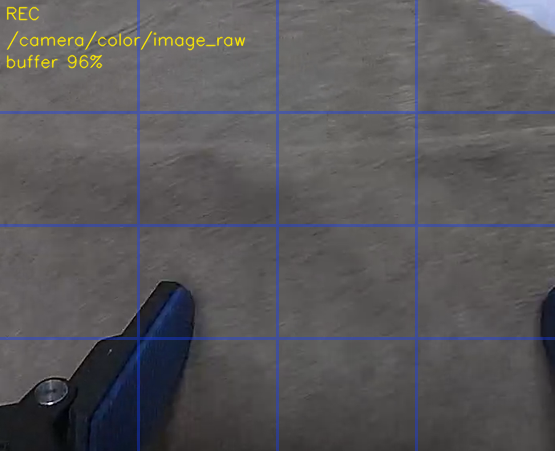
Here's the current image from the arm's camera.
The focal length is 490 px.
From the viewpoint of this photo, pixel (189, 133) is 12.6 cm away.
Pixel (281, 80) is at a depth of 13.1 cm.
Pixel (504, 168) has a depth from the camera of 11.2 cm.
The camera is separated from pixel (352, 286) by 11.0 cm.
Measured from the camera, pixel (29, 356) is 10.9 cm away.
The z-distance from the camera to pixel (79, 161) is 12.5 cm.
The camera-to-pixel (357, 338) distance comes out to 10.6 cm.
